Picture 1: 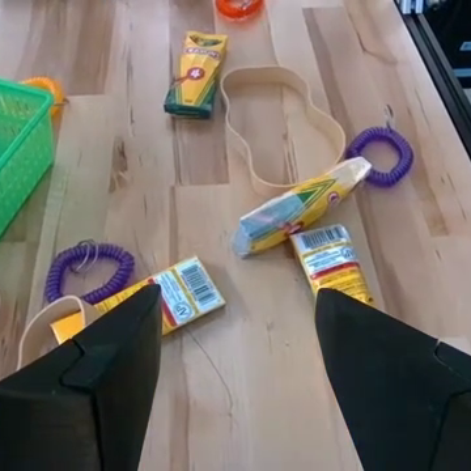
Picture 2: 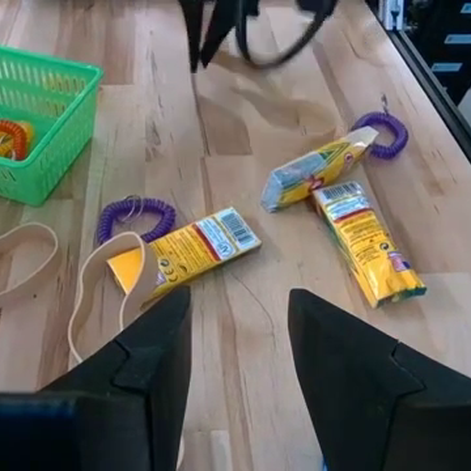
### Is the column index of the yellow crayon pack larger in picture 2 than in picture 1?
Yes

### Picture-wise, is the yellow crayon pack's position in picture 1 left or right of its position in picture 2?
Left

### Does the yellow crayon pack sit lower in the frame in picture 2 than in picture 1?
Yes

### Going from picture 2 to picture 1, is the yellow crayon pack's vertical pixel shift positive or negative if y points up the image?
Positive

